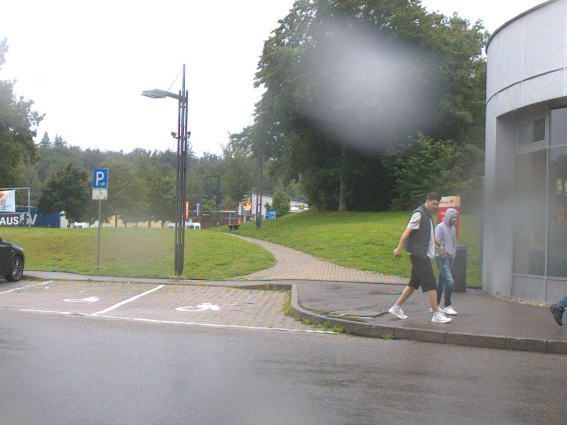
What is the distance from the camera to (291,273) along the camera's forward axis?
898 inches

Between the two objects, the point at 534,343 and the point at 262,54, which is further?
the point at 262,54

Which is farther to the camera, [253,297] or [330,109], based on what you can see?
[330,109]

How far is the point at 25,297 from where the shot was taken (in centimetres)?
1800

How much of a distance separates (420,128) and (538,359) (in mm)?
36495

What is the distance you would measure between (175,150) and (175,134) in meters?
0.47

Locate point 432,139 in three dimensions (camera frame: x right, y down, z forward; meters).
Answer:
(7.52, -3.55, 40.90)

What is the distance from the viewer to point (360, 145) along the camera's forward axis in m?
48.1

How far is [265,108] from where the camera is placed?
44979 mm

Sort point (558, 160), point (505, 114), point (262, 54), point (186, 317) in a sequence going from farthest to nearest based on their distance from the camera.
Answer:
1. point (262, 54)
2. point (558, 160)
3. point (505, 114)
4. point (186, 317)

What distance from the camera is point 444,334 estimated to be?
10.8 meters

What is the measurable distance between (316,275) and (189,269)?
15.3 ft

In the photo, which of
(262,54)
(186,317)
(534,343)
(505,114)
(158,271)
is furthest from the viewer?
(262,54)

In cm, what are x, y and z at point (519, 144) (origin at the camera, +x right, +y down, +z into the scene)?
(496, -137, 1712)

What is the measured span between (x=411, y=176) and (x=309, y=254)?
13996 mm

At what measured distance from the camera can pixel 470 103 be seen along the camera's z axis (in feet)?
144

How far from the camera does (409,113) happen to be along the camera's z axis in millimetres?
45966

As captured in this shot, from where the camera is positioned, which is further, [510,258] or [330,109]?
[330,109]

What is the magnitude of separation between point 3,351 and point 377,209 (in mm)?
41200

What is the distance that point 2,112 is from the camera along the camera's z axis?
50.4 metres

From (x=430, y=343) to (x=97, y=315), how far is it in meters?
6.72

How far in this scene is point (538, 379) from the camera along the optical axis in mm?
8386

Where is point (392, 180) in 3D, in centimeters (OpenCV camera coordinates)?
(655, -185, 4832)
